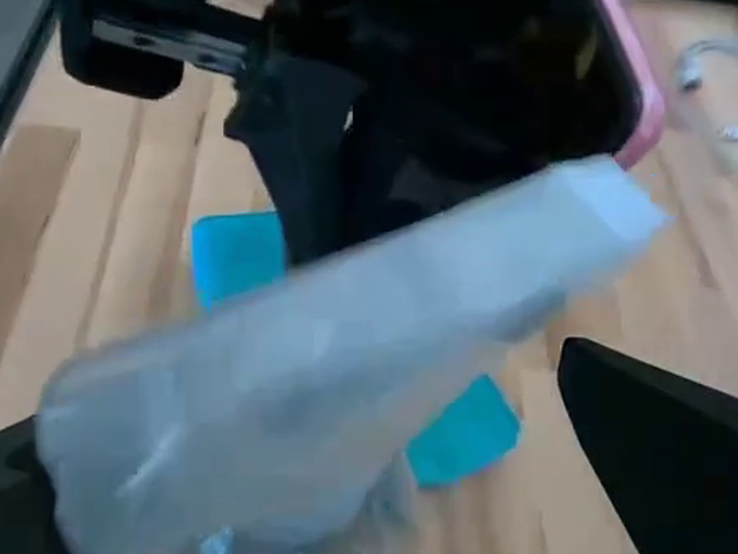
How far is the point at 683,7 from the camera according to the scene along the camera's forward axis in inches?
25.17

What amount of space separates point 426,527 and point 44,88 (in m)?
0.421

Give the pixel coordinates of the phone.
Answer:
(631, 94)

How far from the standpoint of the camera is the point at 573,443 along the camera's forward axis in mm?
315

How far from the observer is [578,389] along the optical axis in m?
0.102

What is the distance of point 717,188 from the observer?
47.4cm

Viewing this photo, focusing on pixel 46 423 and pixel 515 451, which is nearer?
pixel 46 423

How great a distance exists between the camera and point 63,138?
377 millimetres

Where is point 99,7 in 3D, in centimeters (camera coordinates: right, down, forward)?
(-8.3, -8.3, 15.6)

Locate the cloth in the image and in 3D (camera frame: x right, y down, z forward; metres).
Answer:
[233, 248], at (-0.087, -0.018, 0.332)

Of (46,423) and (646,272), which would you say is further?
(646,272)

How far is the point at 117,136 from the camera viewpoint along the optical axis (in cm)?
38.8

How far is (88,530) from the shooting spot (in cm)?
6.3

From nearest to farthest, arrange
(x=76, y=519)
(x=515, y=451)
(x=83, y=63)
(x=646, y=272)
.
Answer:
(x=76, y=519), (x=83, y=63), (x=515, y=451), (x=646, y=272)

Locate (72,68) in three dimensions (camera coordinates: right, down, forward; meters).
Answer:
(-0.102, -0.071, 0.172)

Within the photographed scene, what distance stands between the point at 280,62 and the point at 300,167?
0.033m

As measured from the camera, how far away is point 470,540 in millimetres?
275

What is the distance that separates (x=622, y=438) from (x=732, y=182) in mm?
497

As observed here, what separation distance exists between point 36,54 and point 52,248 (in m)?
0.202

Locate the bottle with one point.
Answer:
[356, 355]
